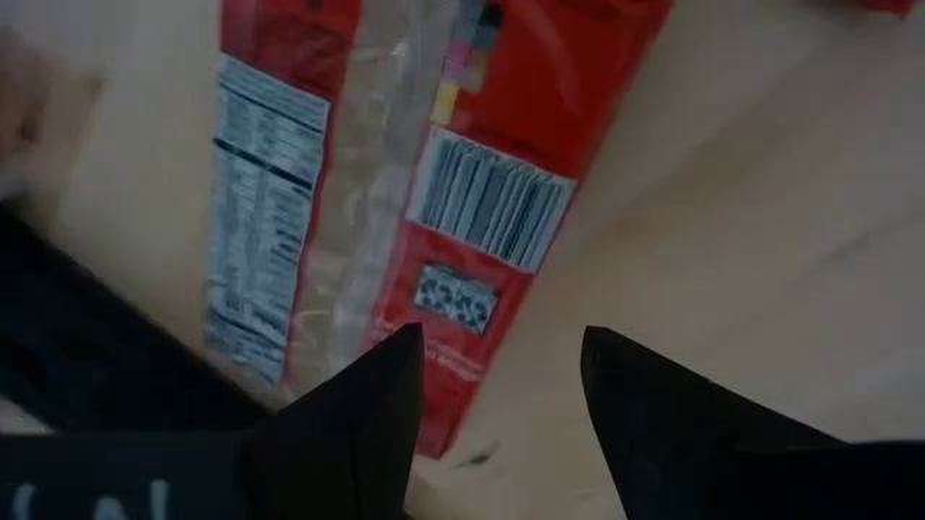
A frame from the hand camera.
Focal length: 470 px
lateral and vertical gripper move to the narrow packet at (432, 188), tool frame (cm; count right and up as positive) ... (-2, 3)
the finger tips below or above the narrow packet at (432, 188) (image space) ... below
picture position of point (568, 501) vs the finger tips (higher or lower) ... lower
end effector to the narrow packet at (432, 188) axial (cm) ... 2
